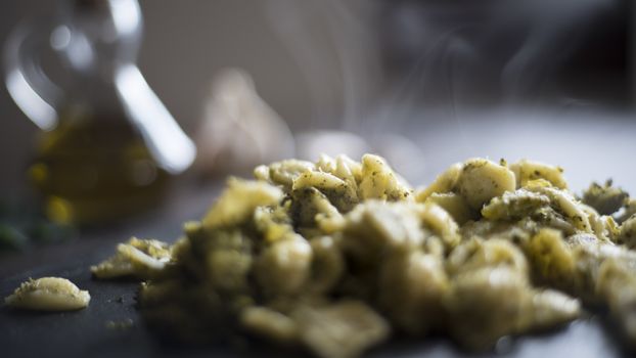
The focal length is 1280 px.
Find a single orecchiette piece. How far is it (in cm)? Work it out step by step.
Pixel: (48, 296)
Edges: (4, 299), (90, 296)
Span in pixels = sqrt((90 - 4)**2 + (299 - 296)**2) = 86 px
Physical span ~ 2.2 cm
Depth = focal length * physical span / span in pixels = 1280 * 2.2 / 86 = 32.7 cm
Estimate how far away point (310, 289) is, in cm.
30.3
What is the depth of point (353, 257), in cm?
30.9
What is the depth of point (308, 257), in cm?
30.3
